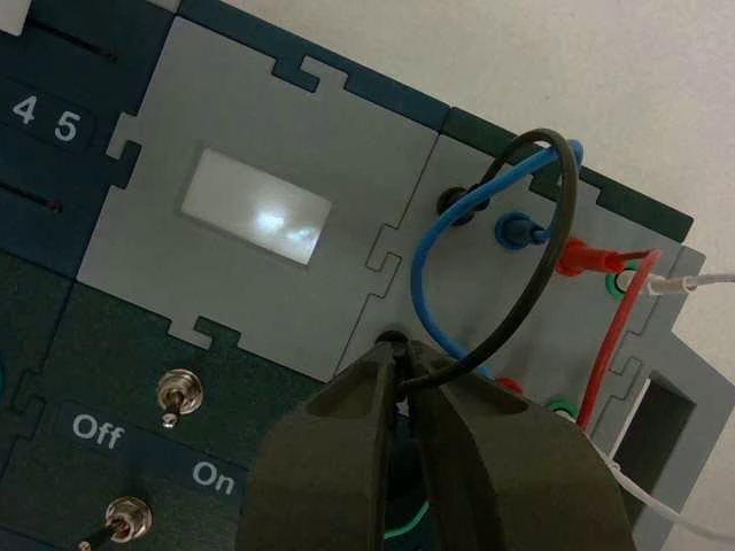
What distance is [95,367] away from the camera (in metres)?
0.176

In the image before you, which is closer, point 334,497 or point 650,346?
point 334,497

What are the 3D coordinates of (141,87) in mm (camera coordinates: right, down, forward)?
(-77, -64, 166)

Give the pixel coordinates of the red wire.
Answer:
[611, 346]

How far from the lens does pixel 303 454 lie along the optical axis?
2.95 inches

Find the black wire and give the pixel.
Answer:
(567, 207)

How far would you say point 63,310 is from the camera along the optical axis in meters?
0.174

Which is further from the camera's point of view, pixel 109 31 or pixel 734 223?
pixel 734 223

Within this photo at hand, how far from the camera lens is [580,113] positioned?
25.3cm

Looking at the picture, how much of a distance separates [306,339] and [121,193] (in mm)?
82

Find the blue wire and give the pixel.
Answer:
(420, 270)

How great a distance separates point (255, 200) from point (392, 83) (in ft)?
0.204

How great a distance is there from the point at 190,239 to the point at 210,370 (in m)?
0.048

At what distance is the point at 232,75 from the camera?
0.545 feet

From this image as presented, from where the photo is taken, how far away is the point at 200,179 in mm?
170

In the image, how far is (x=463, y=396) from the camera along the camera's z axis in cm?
9.8

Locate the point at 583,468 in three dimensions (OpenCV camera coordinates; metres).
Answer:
(0.032, 0.029, 0.071)

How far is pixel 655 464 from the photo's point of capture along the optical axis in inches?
7.33

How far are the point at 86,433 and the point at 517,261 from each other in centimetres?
16.8

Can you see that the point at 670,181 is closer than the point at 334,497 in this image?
No
